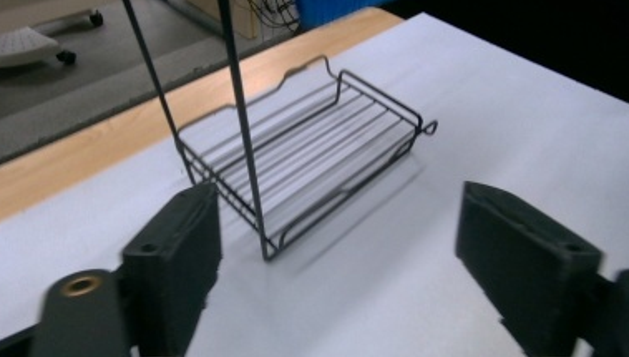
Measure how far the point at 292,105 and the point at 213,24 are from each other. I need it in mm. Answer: 1557 mm
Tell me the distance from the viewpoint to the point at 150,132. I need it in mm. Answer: 396 mm
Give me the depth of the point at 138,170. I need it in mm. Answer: 339 mm
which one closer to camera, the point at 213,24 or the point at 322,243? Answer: the point at 322,243
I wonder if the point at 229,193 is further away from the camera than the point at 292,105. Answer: no
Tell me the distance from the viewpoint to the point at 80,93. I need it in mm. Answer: 1327 mm
